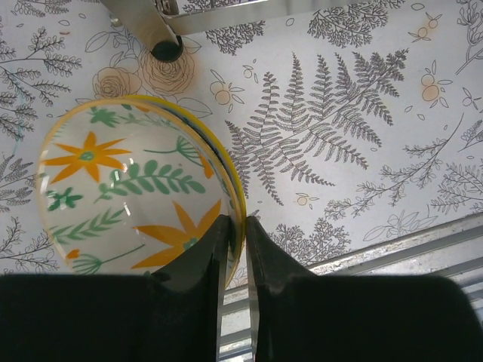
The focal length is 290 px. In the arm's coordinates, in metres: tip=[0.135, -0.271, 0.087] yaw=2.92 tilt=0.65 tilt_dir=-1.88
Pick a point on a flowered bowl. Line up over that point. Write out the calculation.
Flowered bowl: pixel (133, 188)
Where the gripper would land: (234, 219)
Offset right in the image ≈ -0.064 m
Offset up in the image ≈ 0.007 m
Image right, in the arm's axes = (cos(yaw), sin(yaw)) = (cos(2.92), sin(2.92)) = (-0.976, 0.220)
Image up, in the arm's axes = (-sin(yaw), cos(yaw)) = (-0.220, -0.976)
Move = offset right × image right + offset up × image up = -0.064 × (-0.976, 0.220) + 0.007 × (-0.220, -0.976) = (0.061, -0.021) m
Target = tip + move = (0.135, -0.271) + (0.061, -0.021) = (0.196, -0.292) m
Length of the move = √(0.061² + (-0.021)²) = 0.065 m
Lined up before moving (within 0.02 m)? 0.065 ≥ 0.02, so no
